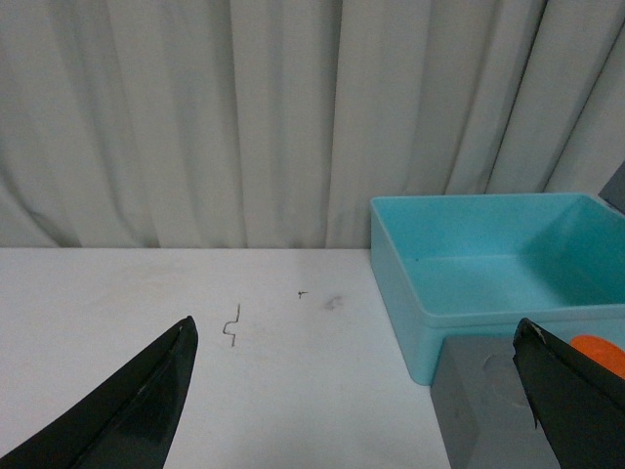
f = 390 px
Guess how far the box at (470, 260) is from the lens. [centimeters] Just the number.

58.1

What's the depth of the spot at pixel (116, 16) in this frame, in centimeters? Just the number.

40.6

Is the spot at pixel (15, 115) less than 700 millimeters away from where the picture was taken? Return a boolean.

True

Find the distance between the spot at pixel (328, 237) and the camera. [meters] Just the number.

0.594

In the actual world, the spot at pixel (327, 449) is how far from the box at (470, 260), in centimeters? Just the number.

36.4

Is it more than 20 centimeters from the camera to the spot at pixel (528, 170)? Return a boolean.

True

